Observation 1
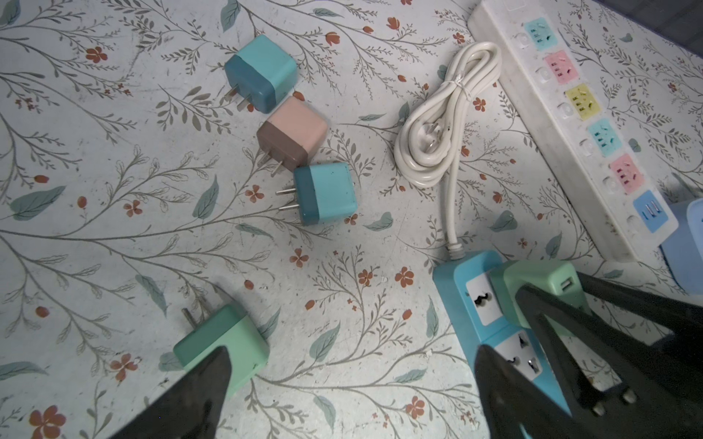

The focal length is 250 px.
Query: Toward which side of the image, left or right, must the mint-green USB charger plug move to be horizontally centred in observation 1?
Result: Right.
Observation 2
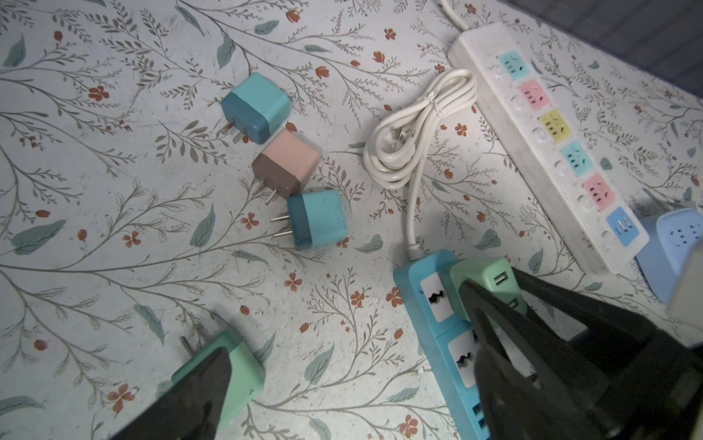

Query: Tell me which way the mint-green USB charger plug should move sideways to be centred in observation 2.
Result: Left.
